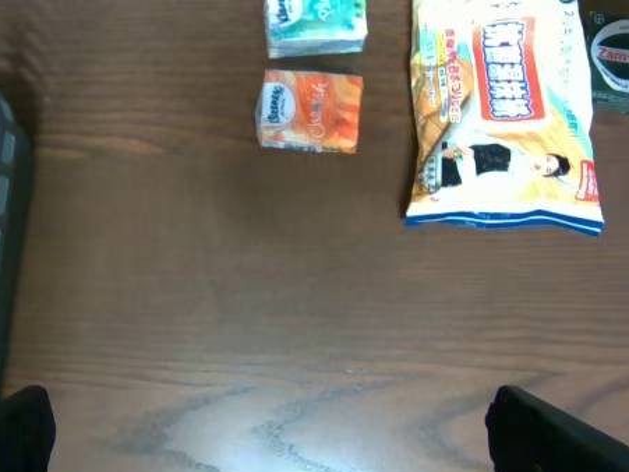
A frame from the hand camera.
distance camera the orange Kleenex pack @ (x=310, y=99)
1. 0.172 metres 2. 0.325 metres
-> 2.
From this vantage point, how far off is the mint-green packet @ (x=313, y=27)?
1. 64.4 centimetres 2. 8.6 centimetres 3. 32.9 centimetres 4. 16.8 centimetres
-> 3.
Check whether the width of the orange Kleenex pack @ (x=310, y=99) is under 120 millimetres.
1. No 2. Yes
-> 2.
